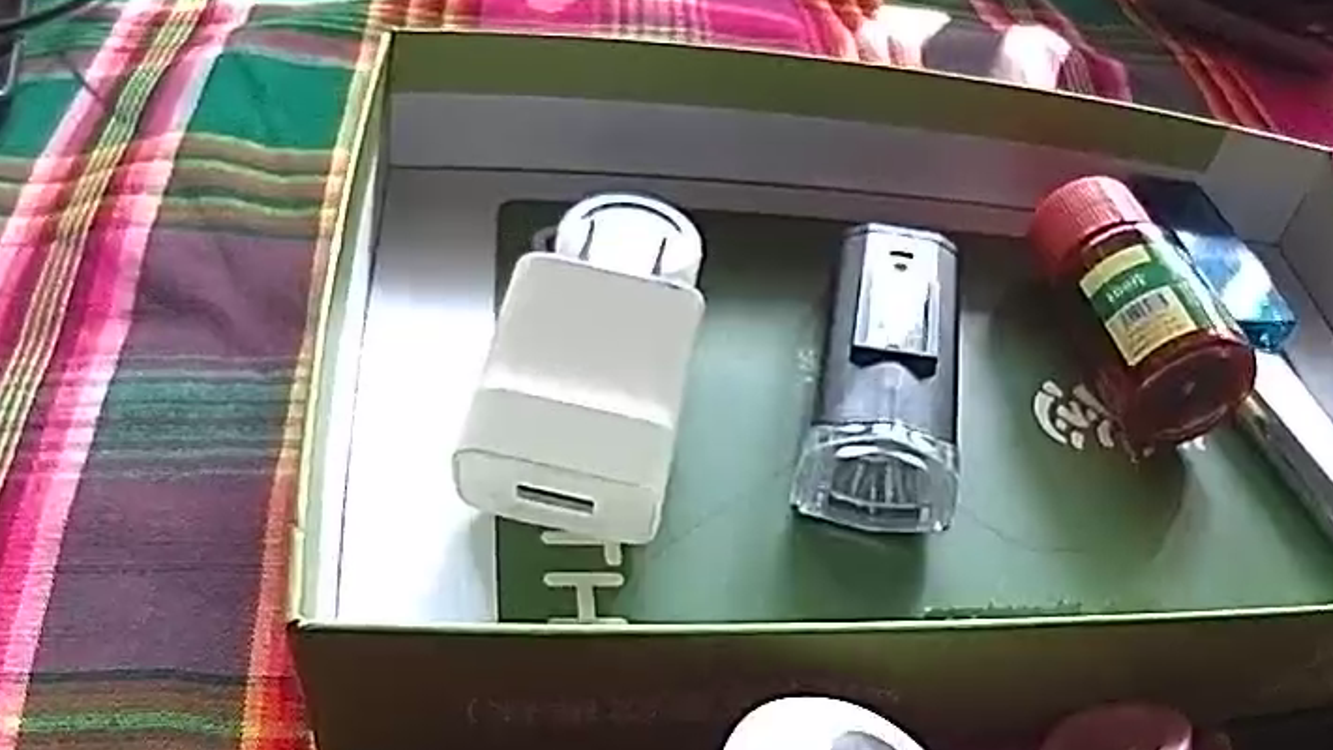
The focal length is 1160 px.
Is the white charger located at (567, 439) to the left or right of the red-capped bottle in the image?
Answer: left
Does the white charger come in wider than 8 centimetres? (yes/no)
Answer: no
